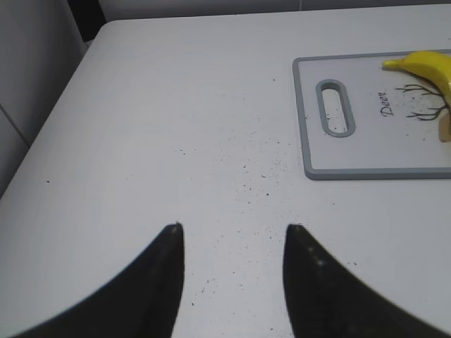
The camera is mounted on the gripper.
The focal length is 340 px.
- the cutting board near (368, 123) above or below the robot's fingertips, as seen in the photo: above
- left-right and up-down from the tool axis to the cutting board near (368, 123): 17.3 centimeters to the right / 3.9 centimeters down
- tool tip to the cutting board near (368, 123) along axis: 32.4 centimeters
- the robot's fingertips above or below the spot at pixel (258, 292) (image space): above
